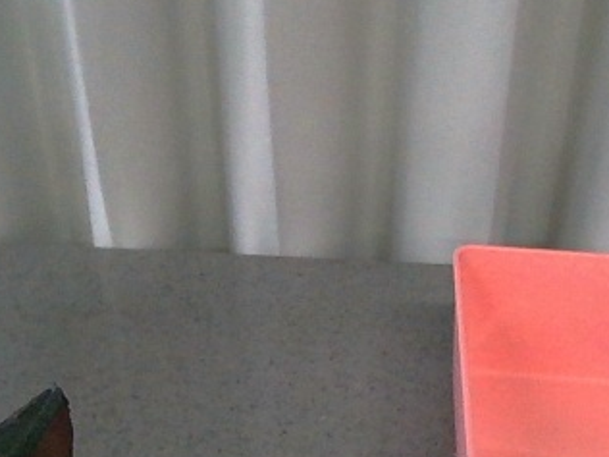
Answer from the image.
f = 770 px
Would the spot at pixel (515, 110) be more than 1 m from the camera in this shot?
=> Nope.
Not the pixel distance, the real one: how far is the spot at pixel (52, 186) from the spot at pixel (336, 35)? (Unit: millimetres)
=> ~333 mm.
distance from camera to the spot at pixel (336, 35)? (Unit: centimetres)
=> ~64.5 cm.
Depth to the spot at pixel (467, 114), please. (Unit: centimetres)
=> ~65.0 cm.
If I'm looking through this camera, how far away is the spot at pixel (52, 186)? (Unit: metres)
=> ~0.779 m.
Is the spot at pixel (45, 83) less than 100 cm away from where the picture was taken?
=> Yep.
